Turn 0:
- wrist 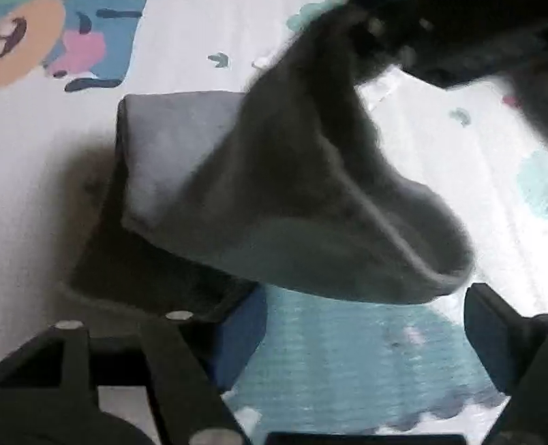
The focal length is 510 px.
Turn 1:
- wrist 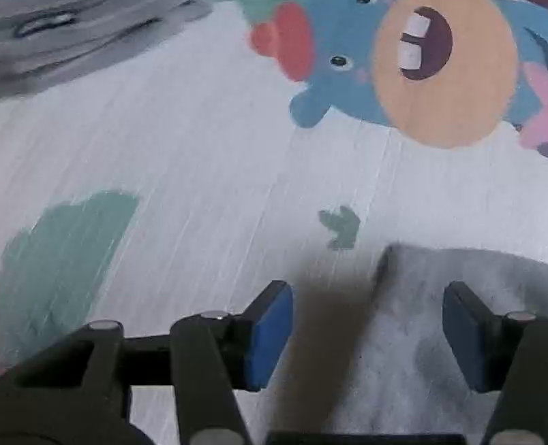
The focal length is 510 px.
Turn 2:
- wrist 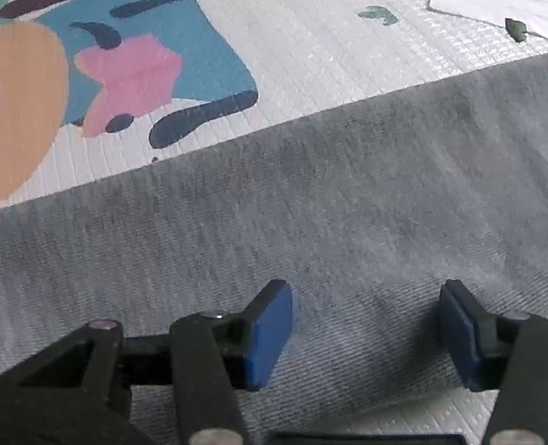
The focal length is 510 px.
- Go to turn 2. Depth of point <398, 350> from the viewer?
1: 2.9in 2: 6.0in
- 2
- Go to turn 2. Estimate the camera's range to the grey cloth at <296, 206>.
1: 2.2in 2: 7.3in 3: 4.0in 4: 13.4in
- 2
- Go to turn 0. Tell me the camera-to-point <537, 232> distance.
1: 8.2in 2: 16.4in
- 2
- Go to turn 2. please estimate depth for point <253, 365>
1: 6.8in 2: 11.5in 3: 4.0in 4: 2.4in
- 3
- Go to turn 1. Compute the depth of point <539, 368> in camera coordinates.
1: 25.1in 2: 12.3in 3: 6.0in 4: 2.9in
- 4
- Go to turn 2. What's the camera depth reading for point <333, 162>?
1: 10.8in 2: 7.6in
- 2
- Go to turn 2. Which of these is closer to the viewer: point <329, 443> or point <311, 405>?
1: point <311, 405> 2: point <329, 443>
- 2
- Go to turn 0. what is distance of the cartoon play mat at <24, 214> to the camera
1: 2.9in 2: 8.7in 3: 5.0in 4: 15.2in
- 4
